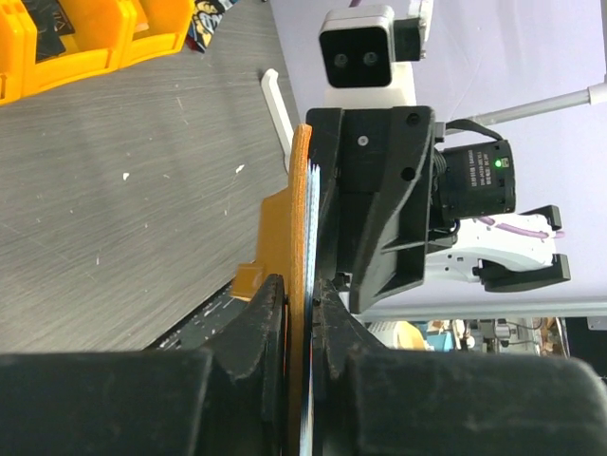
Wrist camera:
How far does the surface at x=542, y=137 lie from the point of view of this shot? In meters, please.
Estimated at 0.766 meters.

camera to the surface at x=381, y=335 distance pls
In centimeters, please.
It's roughly 104.1 centimeters from the lens.

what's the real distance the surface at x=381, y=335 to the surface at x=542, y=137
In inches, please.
Straight line: 22.8 inches.

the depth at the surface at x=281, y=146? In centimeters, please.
The surface at x=281, y=146 sits about 81.9 centimeters away.

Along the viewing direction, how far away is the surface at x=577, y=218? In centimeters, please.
That's 79.0 centimeters.

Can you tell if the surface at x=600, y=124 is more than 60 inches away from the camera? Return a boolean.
False

